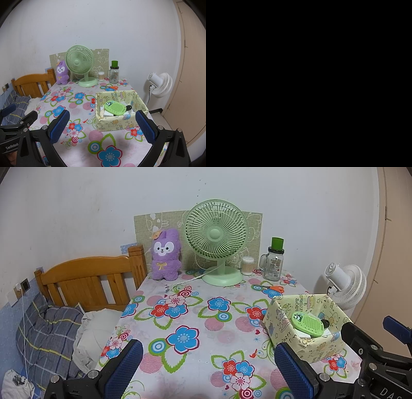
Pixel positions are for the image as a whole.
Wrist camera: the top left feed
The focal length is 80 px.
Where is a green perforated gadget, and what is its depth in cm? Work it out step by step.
Pixel: (115, 108)
Opposite edges: (103, 105), (125, 111)
Size in pixels = sqrt((125 - 103)**2 + (111 - 105)**2) = 23 px
Actual size ~ 9.3 cm
Depth = focal length * actual size / size in pixels = 80 * 9.3 / 23 = 32.3 cm
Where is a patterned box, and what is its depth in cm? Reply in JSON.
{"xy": [121, 122], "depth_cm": 25.3}
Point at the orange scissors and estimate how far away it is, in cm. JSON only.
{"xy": [111, 87], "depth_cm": 60.2}
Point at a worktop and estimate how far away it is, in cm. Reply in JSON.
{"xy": [82, 115], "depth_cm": 36.4}
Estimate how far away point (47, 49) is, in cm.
58.2
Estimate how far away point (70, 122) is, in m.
0.32
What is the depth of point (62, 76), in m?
0.64
